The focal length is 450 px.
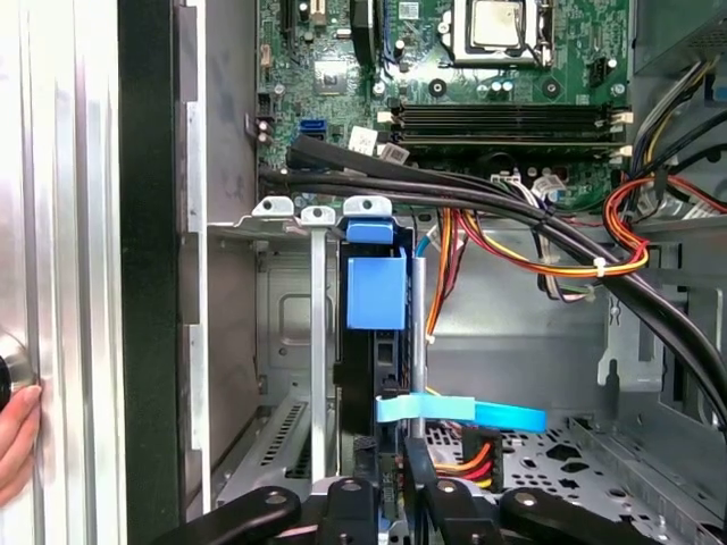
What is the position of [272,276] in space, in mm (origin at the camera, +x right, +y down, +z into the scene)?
(-65, -1, 318)

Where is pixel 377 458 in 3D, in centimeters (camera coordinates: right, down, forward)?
(0.5, 6.6, 16.4)

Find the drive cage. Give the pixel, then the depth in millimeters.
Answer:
(285,285), 318 millimeters

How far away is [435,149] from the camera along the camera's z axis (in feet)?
0.908

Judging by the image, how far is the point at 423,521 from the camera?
111 mm

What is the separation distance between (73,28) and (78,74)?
3.2 centimetres

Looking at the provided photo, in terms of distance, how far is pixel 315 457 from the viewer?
0.170m

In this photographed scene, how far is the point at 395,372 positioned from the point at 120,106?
0.432 ft

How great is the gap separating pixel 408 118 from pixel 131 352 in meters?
0.217

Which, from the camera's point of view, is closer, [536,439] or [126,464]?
[126,464]

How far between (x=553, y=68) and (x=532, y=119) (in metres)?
0.039

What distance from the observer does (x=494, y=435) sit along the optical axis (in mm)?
172

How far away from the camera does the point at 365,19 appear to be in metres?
0.232

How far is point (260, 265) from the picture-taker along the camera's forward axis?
319 mm

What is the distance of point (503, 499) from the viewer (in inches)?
4.16

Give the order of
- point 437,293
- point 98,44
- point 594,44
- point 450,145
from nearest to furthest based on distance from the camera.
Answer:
point 437,293
point 450,145
point 594,44
point 98,44

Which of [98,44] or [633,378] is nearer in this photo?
[633,378]

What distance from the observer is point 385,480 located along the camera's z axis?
163 mm
